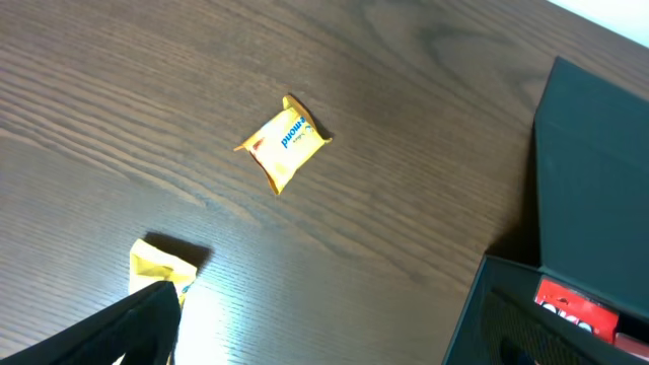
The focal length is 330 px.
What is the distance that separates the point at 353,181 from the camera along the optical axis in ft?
1.125

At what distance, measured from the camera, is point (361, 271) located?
34.1 centimetres

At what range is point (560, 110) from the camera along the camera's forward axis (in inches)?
14.73

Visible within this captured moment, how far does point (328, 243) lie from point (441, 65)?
0.750 ft

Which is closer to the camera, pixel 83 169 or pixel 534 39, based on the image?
pixel 83 169

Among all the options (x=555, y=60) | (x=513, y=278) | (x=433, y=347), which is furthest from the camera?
(x=555, y=60)

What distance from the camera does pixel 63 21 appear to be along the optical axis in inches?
12.33

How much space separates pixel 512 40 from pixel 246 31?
295 mm

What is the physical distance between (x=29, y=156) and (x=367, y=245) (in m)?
0.336

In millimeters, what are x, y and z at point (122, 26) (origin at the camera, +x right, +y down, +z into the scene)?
(-201, -153, 319)

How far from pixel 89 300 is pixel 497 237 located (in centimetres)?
41.9

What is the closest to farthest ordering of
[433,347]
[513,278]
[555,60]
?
[513,278], [433,347], [555,60]

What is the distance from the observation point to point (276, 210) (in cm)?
33.3

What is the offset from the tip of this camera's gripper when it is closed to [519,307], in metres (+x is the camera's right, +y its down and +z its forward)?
(0.046, -0.004, -0.019)

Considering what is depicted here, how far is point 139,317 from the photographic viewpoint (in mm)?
77

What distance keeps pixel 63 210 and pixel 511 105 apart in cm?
47.5

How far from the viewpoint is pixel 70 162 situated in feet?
1.019

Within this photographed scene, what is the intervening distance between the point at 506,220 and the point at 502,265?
0.059 metres

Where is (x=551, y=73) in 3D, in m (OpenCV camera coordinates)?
(0.258, -0.126, 0.375)

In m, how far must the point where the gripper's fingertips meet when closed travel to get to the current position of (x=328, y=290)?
0.253

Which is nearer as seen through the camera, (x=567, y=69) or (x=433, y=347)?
(x=433, y=347)

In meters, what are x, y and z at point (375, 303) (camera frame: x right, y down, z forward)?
(0.050, 0.125, 0.342)

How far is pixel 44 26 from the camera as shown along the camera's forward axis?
12.25 inches

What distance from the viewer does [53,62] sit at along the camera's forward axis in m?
0.311

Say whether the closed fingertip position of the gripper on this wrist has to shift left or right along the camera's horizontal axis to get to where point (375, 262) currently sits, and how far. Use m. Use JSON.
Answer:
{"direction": "right", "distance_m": 0.051}

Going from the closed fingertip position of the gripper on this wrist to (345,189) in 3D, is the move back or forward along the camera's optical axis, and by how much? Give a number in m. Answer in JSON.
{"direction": "forward", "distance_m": 0.246}

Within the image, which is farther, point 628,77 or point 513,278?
point 628,77
